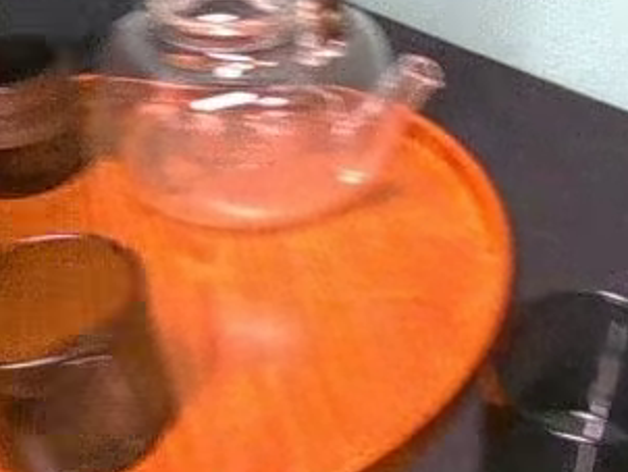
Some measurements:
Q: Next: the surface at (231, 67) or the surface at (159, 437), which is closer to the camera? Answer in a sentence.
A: The surface at (159, 437) is closer to the camera.
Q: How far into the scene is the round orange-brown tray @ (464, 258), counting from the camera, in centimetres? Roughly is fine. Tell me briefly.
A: Depth: 36cm.
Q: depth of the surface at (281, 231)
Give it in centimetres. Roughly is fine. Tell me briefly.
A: 39cm or so.
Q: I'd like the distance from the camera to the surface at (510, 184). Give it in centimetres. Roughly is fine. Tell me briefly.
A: 42cm, roughly.
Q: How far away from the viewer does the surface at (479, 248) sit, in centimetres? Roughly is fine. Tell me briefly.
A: Approximately 37cm.
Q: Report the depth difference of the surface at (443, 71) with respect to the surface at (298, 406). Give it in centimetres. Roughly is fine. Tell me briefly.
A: About 23cm further away.
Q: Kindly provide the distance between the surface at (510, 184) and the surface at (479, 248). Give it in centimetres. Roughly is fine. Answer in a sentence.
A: It's about 6cm.
